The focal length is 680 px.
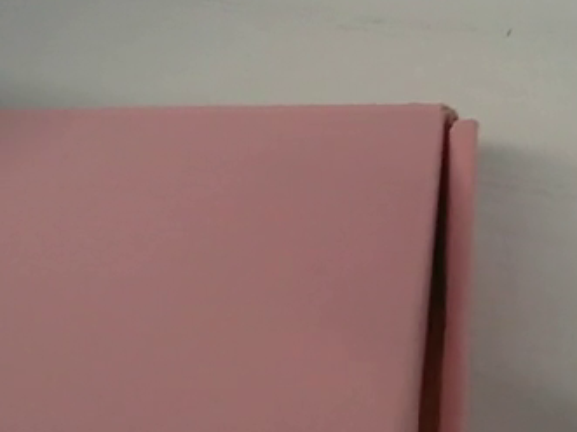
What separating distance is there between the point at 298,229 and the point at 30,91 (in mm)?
131

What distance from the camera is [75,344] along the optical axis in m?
0.13

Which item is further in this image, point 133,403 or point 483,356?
point 483,356

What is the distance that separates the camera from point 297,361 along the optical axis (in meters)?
0.12

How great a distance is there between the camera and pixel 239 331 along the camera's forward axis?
12.4cm

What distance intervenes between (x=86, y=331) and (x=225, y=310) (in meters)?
0.03

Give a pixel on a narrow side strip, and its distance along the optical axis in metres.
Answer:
[459,284], 0.156 metres

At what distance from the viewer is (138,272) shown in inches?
5.61

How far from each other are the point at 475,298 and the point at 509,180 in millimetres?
37

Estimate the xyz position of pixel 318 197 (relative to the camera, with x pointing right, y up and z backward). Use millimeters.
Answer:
(7, 4, -155)

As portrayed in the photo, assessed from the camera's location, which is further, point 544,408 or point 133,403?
point 544,408

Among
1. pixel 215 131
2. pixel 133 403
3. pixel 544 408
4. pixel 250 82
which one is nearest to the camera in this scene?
pixel 133 403

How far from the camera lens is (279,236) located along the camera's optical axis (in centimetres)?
14.5

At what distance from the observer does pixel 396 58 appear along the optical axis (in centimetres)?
21.2

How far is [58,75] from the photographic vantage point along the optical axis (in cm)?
23.8

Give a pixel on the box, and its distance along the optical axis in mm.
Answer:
[133,302], 136 mm

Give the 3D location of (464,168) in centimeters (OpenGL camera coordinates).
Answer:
(4.5, 1.2, -17.1)

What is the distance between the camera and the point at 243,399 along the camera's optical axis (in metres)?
0.11

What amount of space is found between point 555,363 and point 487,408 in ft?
0.06
